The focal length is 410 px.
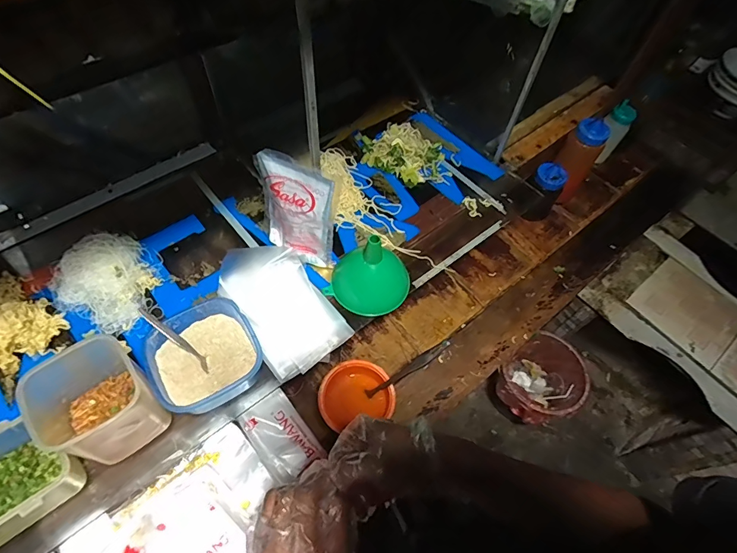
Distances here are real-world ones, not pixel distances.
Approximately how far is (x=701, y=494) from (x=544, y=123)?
2.272 ft

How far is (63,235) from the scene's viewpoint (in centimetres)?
63.8

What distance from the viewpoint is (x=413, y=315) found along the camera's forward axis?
0.736 metres

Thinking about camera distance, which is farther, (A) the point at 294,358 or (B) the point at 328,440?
(B) the point at 328,440

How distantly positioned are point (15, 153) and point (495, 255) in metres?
0.814

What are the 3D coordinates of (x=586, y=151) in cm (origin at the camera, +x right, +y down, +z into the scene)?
(41.3, -23.7, 78.4)

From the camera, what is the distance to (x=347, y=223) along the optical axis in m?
0.660

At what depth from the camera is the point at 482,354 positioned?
710 mm

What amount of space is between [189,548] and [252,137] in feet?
2.035

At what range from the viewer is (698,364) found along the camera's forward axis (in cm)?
107.1

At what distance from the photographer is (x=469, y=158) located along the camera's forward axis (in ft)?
2.523

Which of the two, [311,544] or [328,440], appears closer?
[311,544]

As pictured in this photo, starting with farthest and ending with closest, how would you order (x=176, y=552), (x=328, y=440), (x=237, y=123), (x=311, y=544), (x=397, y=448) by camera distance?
(x=237, y=123) → (x=328, y=440) → (x=176, y=552) → (x=397, y=448) → (x=311, y=544)

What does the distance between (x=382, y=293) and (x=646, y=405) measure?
1.514m

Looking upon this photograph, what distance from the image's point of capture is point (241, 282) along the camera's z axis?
1.837ft

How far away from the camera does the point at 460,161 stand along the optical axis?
2.497 ft

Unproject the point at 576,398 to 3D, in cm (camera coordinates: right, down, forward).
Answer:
(67.0, 39.2, 133.6)

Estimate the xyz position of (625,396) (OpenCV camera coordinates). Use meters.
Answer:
(1.001, 0.466, 1.614)

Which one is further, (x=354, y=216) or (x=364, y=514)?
(x=354, y=216)

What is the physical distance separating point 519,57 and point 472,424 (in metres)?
1.207

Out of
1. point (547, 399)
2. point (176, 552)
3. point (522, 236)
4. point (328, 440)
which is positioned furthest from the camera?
point (547, 399)

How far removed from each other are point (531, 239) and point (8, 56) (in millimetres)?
829

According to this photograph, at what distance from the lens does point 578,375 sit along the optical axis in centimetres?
141.2
